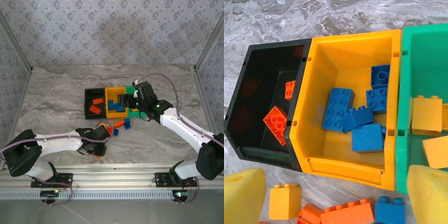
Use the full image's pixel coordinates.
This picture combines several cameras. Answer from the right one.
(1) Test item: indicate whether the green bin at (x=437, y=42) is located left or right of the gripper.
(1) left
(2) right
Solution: 2
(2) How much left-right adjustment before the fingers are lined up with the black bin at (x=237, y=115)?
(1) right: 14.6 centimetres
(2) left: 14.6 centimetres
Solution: 2
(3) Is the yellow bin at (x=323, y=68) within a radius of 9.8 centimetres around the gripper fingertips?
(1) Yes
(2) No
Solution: 2
